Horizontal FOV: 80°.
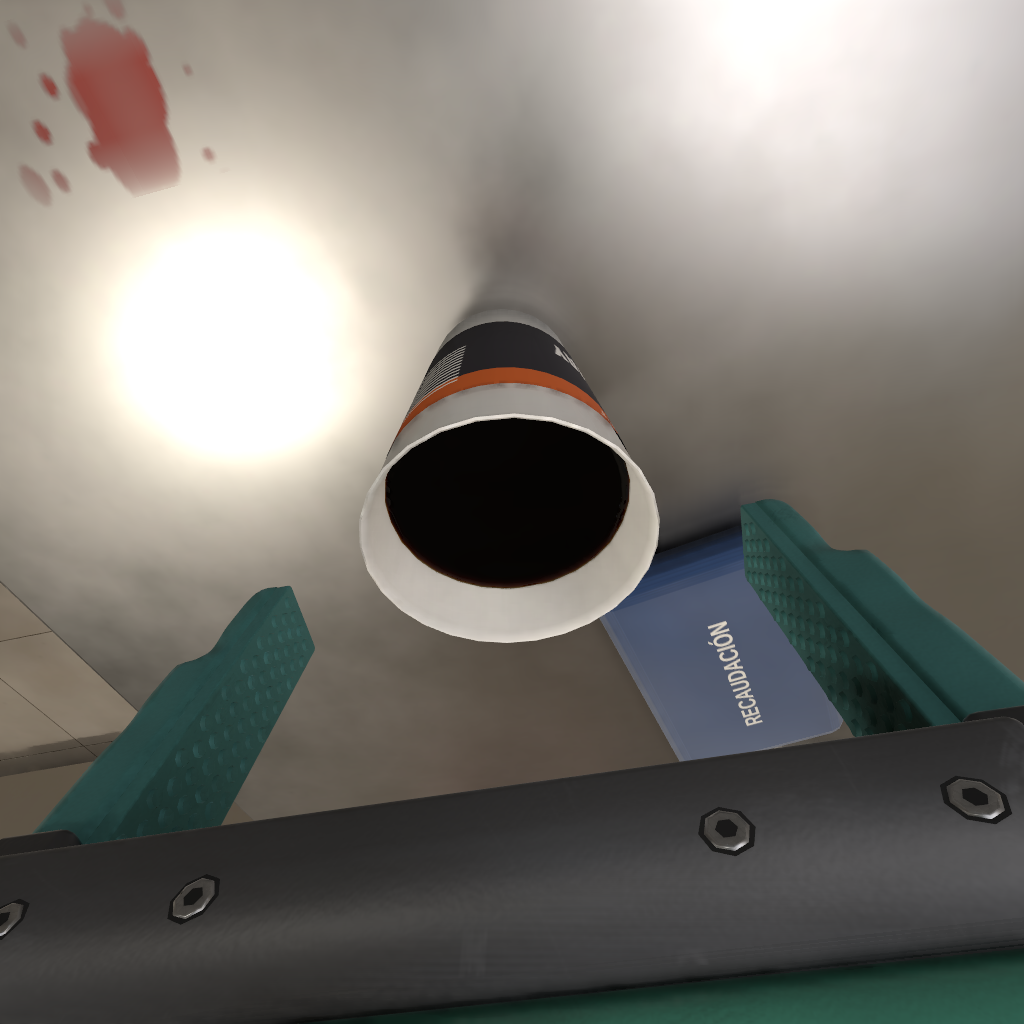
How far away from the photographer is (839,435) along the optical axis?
27.8 cm

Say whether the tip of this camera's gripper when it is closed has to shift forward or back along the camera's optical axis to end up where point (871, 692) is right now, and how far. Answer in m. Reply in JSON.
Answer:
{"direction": "back", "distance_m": 0.062}

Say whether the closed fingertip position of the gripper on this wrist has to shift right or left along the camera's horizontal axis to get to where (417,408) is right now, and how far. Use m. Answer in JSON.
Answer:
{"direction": "left", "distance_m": 0.028}

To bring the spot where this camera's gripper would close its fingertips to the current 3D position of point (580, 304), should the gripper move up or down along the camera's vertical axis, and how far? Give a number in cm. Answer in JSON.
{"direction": "up", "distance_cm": 9.8}

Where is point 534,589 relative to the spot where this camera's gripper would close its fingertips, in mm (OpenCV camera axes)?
(7, 9, 55)

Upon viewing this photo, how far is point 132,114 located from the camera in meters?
0.193

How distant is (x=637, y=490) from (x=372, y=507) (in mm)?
75

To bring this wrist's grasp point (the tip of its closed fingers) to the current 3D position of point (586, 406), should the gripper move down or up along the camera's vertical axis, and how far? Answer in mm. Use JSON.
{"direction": "up", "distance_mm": 46}

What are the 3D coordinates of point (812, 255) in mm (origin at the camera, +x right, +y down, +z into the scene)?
(113, -96, 228)

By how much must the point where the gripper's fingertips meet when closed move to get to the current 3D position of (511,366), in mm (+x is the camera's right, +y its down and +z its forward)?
(-1, -59, 23)

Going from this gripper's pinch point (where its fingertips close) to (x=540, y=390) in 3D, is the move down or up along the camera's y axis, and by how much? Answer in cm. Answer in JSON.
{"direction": "up", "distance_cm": 4.9}

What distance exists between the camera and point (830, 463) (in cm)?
28.7

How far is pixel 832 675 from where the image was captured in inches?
4.06

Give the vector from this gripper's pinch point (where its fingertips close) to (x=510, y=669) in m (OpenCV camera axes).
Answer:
(-0.002, 0.080, 0.223)

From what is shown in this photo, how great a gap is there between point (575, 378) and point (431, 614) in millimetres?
86

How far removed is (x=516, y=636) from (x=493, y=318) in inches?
4.55

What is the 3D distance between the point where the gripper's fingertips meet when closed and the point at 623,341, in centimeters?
13.5

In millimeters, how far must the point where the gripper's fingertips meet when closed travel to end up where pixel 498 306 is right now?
128

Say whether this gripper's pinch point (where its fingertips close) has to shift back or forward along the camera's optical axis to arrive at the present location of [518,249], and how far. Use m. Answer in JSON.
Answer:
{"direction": "forward", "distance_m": 0.071}

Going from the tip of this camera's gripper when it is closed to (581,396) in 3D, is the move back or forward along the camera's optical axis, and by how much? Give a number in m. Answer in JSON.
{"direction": "forward", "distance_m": 0.020}
